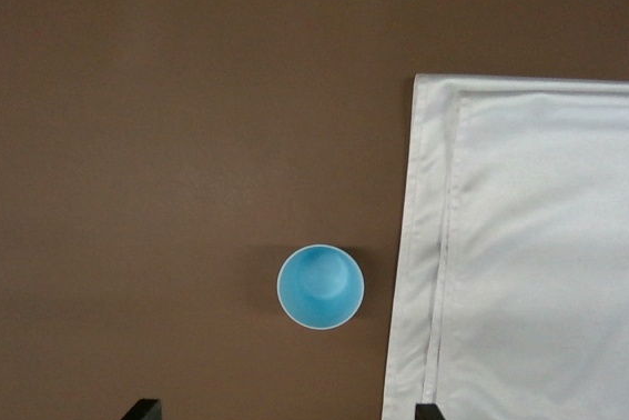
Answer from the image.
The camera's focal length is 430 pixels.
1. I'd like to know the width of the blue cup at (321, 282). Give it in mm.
about 84 mm
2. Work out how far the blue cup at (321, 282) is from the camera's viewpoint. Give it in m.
about 0.461 m
